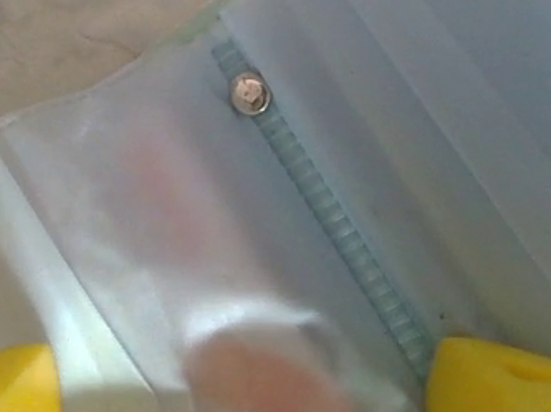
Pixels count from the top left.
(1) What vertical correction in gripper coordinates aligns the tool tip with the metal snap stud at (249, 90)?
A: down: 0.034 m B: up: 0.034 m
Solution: B
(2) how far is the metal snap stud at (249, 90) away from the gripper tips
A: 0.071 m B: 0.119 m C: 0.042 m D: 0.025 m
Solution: C
